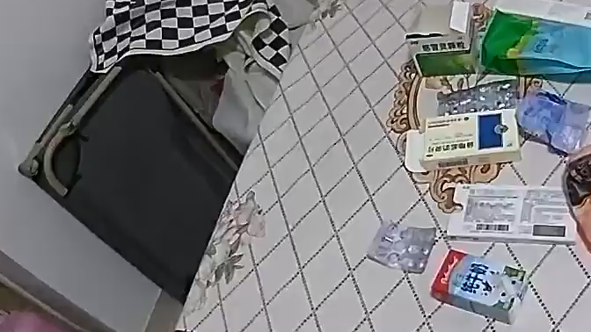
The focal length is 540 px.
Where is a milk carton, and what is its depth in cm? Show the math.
Pixel: (478, 285)
Endpoints: (438, 271), (520, 299)
Apparent size = sqrt((520 - 438)^2 + (299 - 271)^2) = 87 px
Actual size ≈ 9.2 cm
Distance from the camera = focal length * actual size / apparent size = 540 * 9.2 / 87 = 57.1 cm
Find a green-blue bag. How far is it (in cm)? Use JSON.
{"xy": [550, 42], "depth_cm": 68.0}
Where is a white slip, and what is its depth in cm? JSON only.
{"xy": [515, 220], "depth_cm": 59.0}
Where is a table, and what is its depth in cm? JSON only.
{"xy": [316, 185], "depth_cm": 73.5}
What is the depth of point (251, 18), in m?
1.336
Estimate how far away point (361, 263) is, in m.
0.636
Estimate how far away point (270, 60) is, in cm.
133.1
